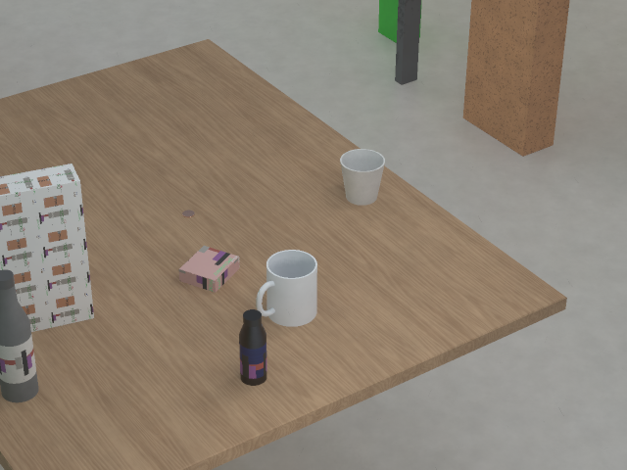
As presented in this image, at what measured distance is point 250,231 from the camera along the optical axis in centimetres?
270.7

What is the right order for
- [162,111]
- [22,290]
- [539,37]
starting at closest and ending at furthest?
[22,290] < [162,111] < [539,37]

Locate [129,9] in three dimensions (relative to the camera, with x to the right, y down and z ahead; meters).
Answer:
(-0.663, -0.815, 5.146)

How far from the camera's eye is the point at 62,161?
291.8 centimetres

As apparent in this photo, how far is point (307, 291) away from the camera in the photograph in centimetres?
243.2

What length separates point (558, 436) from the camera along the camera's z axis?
3265mm

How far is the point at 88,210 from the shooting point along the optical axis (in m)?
2.766

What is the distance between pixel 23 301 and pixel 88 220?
1.189 feet

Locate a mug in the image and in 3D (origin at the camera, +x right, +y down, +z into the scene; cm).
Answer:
[290,288], at (-3.9, 9.1, 241.7)

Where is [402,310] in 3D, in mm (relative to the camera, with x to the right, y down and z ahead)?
(156, 133, 2502)

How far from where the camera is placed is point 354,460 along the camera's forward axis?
3.194m

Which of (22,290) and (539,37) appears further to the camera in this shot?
(539,37)

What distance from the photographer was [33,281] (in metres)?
2.392

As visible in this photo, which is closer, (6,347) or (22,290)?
(6,347)

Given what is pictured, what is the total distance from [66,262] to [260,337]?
0.368m

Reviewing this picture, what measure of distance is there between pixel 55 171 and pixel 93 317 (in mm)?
285

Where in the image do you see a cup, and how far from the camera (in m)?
[361, 175], 2.734 m

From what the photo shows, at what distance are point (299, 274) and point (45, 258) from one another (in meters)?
0.441

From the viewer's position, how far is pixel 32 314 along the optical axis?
95.58 inches
